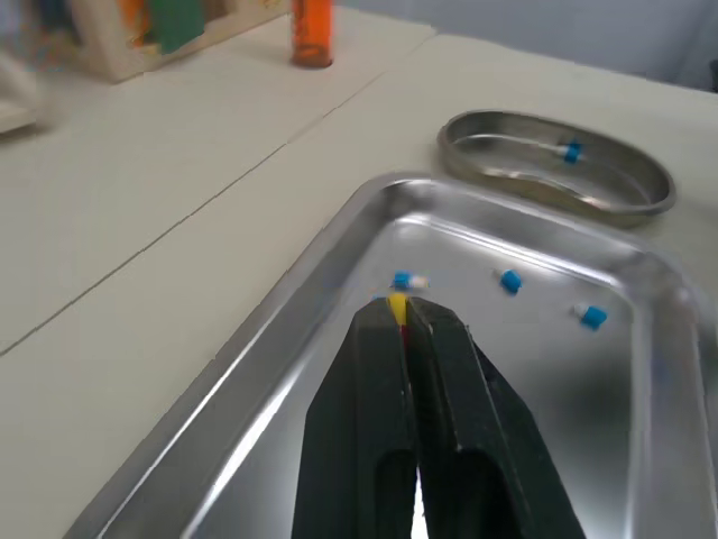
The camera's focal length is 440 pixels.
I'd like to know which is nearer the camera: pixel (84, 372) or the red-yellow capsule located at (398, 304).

The red-yellow capsule located at (398, 304).

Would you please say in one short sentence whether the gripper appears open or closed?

The gripper appears closed, or nearly so, with its fingers together.

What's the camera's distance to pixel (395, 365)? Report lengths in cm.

Approx. 6.9cm.

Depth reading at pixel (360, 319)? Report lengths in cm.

Approx. 8.2cm.

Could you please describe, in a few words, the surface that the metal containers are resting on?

A pale, off-white tabletop

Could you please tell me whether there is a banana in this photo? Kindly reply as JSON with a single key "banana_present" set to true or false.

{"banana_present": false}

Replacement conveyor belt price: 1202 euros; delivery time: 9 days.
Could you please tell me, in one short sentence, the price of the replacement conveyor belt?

The replacement conveyor belt is priced at 1202 euros.

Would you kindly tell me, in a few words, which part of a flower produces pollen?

The anther, part of the stamen

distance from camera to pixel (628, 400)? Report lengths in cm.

Approx. 21.8cm.

